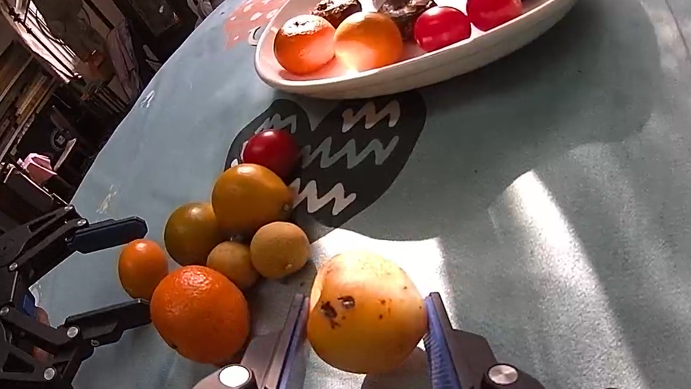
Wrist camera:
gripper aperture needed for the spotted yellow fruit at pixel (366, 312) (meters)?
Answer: About 0.034 meters
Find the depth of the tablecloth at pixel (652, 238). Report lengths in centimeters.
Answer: About 10.2 centimeters
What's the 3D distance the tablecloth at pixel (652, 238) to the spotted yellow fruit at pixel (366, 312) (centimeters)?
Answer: About 9.8 centimeters
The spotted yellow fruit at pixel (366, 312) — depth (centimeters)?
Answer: About 9.9 centimeters
